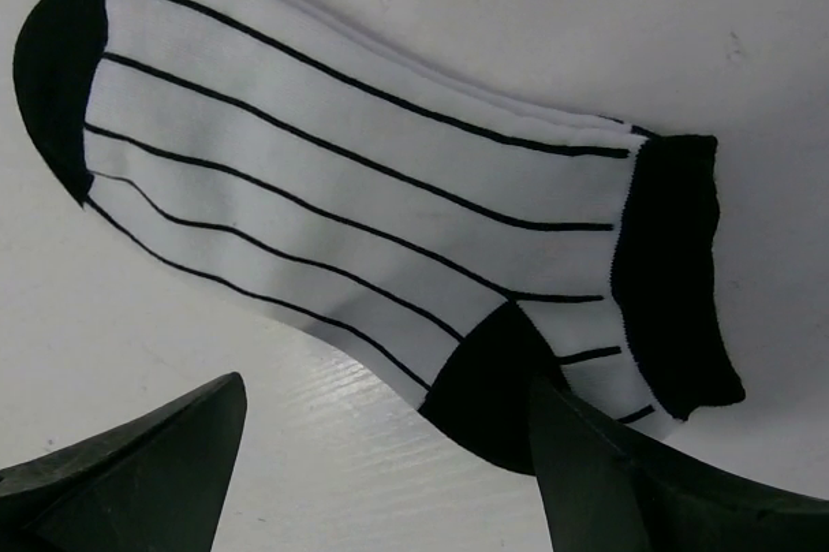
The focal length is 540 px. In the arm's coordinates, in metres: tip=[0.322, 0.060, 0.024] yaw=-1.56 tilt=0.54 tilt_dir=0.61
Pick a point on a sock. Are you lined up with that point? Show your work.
Sock: pixel (475, 239)
Going straight down, the gripper lands at: (399, 367)
Gap right in the picture ≈ 0.020 m
Gap up in the picture ≈ 0.042 m
Picture right, in the arm's axes = (cos(yaw), sin(yaw)) = (cos(-1.56), sin(-1.56)) = (0.011, -1.000)
Picture up, in the arm's axes = (-sin(yaw), cos(yaw)) = (1.000, 0.011)
Move = gap right × picture right + gap up × picture up = 0.020 × (0.011, -1.000) + 0.042 × (1.000, 0.011) = (0.042, -0.020) m
Target = tip + move = (0.322, 0.060) + (0.042, -0.020) = (0.364, 0.040) m
Distance to move = √(0.042² + (-0.020)²) = 0.047 m
Lined up (within 0.02 m)? 0.047 ≥ 0.02, so no
